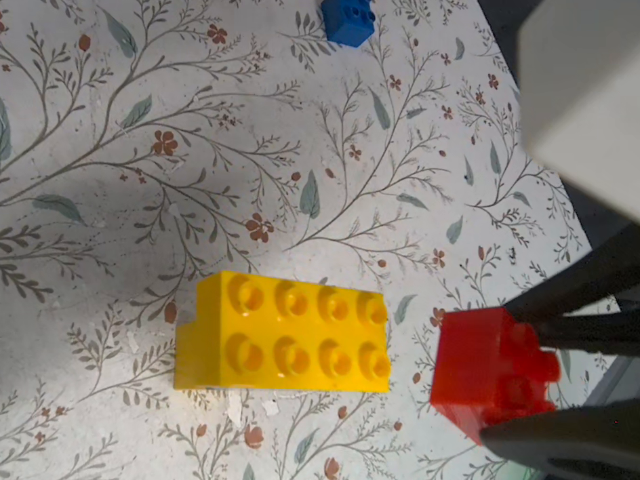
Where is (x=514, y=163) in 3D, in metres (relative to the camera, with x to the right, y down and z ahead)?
(0.176, -0.067, 0.500)

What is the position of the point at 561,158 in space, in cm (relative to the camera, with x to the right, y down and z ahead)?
(3.1, -1.0, 7.3)

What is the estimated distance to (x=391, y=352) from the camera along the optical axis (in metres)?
0.335

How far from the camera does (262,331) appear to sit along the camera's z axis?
0.441ft

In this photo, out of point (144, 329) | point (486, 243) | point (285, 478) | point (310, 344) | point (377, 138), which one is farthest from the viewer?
point (486, 243)

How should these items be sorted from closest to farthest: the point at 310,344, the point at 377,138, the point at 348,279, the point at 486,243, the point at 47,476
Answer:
the point at 310,344 → the point at 47,476 → the point at 348,279 → the point at 377,138 → the point at 486,243

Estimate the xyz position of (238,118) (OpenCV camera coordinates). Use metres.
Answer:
(-0.055, -0.074, 0.299)

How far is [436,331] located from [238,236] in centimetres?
17.4

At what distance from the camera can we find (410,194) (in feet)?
1.282

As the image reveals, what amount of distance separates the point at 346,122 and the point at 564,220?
0.922ft

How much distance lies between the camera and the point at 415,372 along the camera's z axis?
0.343m

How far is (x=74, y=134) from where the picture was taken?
0.224 metres

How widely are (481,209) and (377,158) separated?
0.121 metres

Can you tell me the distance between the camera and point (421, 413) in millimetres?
337

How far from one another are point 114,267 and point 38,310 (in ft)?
0.141

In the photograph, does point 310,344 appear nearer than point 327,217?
Yes

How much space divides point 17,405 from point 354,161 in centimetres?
27.1

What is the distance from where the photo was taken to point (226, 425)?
0.240 m

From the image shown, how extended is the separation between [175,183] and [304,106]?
4.86 inches

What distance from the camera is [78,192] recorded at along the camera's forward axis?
218 mm

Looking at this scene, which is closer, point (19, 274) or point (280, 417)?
point (19, 274)

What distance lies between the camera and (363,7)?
1.248ft

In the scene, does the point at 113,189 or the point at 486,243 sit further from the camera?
the point at 486,243
